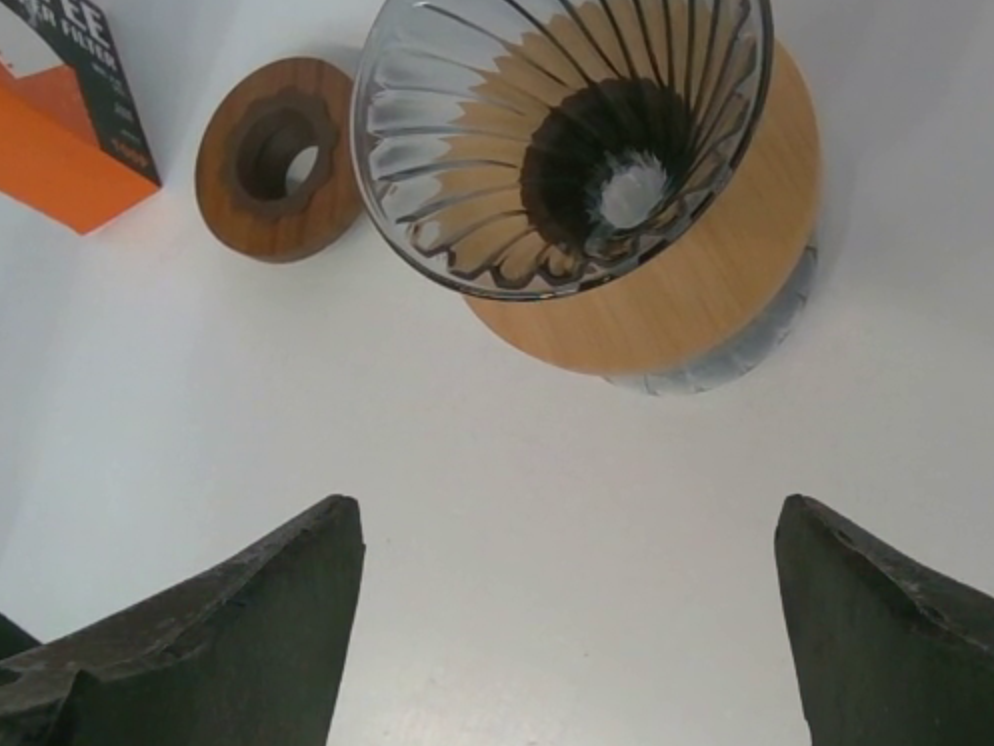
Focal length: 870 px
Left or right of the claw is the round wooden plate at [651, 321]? Looks like right.
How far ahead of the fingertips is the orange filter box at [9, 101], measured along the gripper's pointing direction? It's 26.7 centimetres.
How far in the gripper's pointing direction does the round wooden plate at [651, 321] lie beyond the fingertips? Close to 9.6 centimetres.
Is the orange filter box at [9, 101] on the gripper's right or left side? From what I can see, left.
